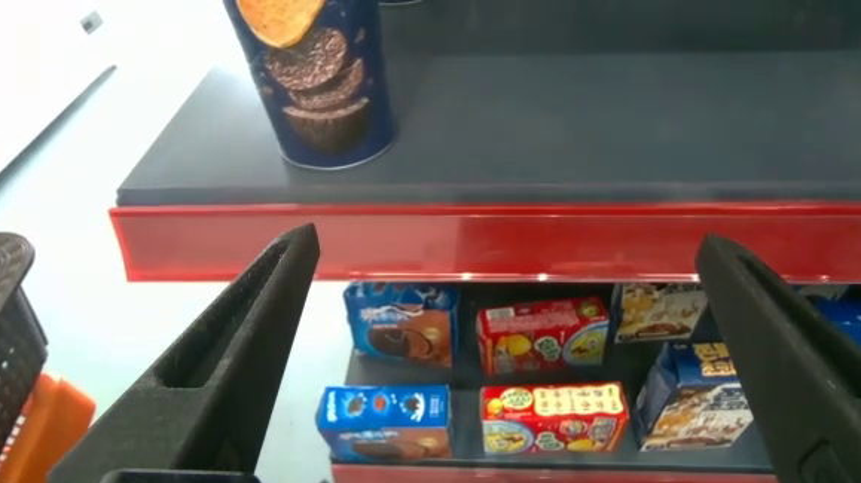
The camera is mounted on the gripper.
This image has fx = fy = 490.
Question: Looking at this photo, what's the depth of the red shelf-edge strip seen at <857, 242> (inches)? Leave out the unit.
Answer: 9.5

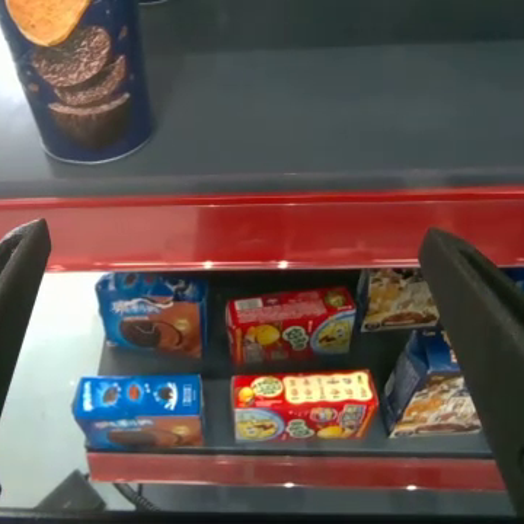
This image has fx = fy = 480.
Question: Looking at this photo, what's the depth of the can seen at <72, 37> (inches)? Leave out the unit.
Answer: 8.0

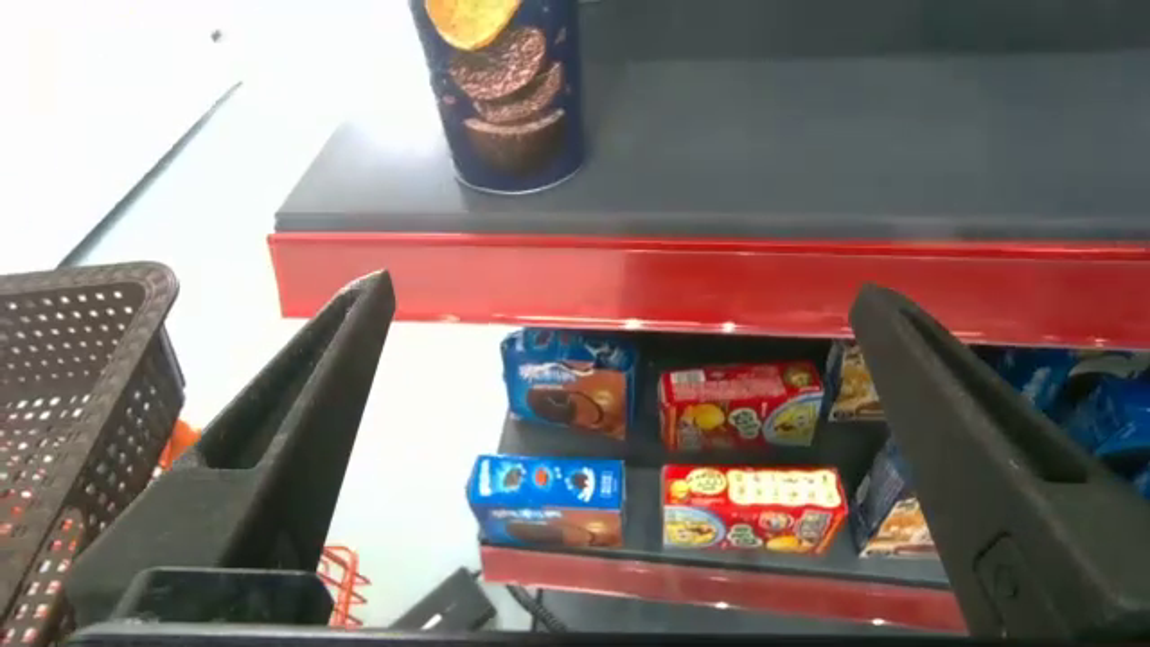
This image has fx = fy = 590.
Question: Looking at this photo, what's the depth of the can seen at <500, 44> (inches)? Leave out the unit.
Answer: 8.2

